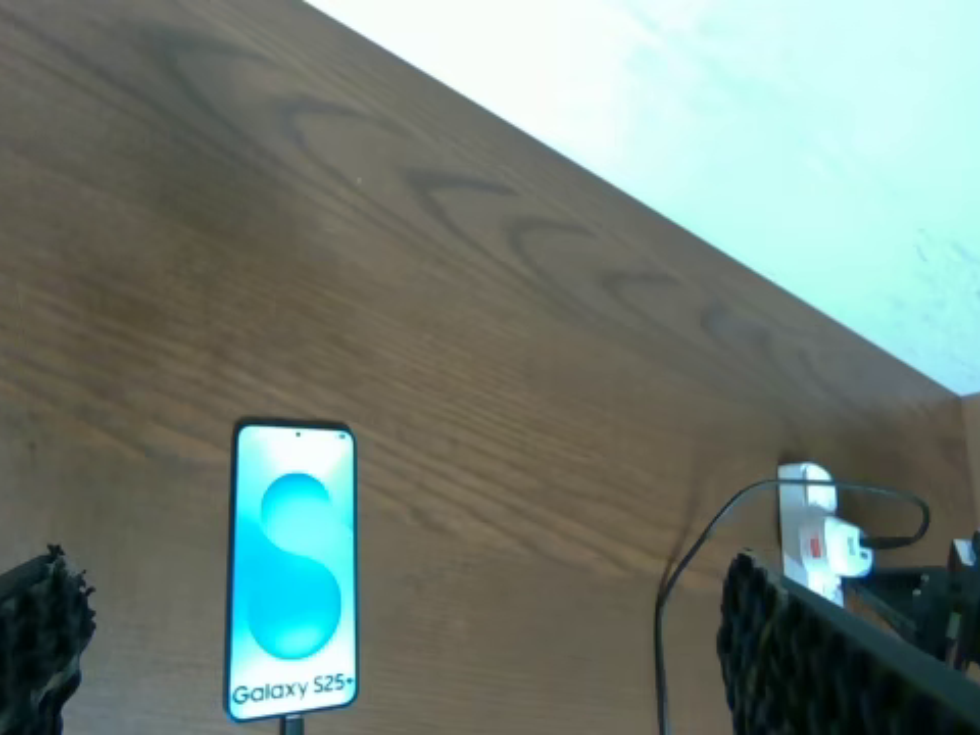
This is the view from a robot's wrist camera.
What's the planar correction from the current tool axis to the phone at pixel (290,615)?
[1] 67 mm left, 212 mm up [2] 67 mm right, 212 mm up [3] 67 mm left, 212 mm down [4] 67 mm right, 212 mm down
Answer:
3
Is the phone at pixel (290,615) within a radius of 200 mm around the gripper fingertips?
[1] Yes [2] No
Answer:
2
